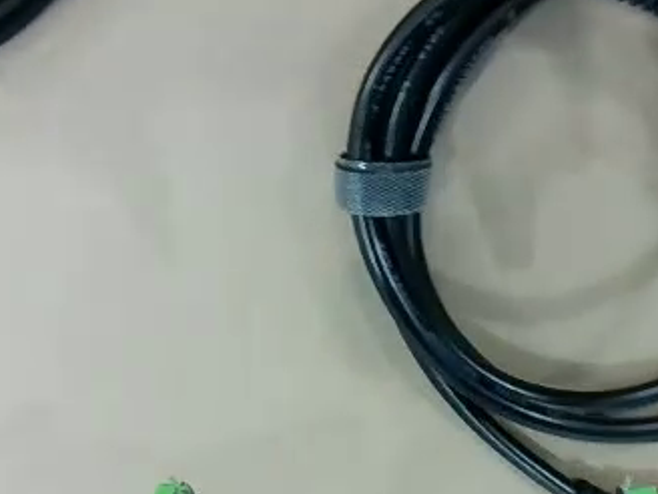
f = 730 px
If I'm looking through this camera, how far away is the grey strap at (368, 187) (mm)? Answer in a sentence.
The camera sees the grey strap at (368, 187) at a depth of 162 mm.
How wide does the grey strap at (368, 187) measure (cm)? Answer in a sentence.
The span of the grey strap at (368, 187) from edge to edge is 1.2 cm.
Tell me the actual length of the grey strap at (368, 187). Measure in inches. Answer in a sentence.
Physically, the grey strap at (368, 187) is about 0.8 in in length.
